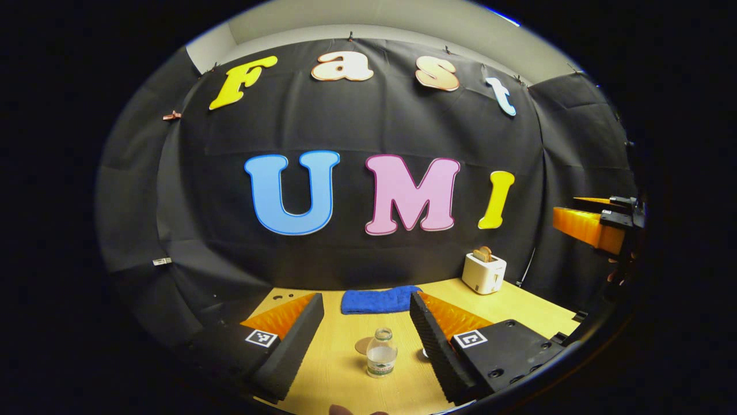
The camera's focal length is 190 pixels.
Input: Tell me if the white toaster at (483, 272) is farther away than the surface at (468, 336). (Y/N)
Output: Y.
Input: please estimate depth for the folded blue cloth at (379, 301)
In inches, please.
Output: About 25.7 in.
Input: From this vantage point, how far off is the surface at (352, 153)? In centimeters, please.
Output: About 60.0 cm.
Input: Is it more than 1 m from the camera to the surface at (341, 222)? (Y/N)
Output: N.
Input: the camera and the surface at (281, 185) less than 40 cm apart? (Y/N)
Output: N.
